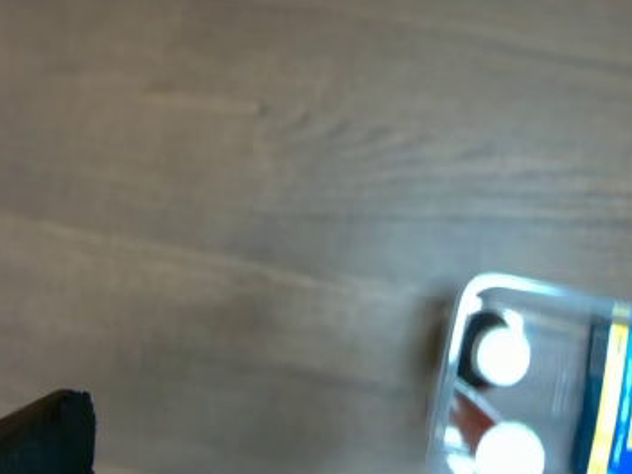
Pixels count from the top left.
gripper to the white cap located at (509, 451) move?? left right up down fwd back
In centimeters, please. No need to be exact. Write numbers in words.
Right by seven centimetres / down by sixteen centimetres / forward by fourteen centimetres

